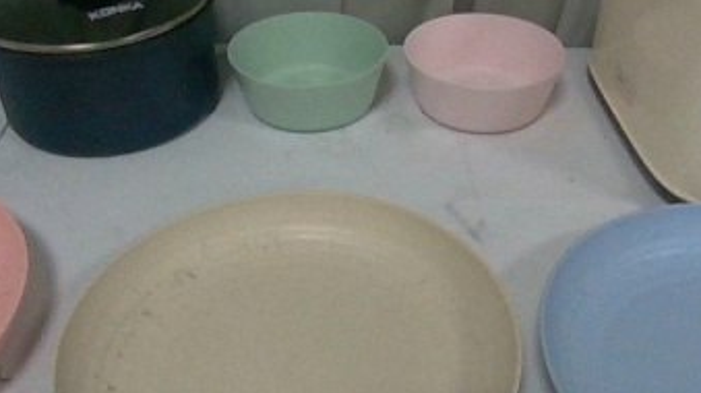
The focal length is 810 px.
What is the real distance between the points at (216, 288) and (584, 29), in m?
0.380
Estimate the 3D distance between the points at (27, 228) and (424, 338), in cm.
23.8
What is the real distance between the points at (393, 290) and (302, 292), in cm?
5.2
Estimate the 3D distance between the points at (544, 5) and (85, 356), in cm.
45.0
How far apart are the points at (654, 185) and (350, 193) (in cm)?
20.0
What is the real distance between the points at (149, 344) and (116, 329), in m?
0.019
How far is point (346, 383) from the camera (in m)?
0.397
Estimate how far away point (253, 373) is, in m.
0.406
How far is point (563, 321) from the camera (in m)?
0.420
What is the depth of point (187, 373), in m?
0.407
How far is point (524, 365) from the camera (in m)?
0.383
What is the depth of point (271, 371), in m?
0.405
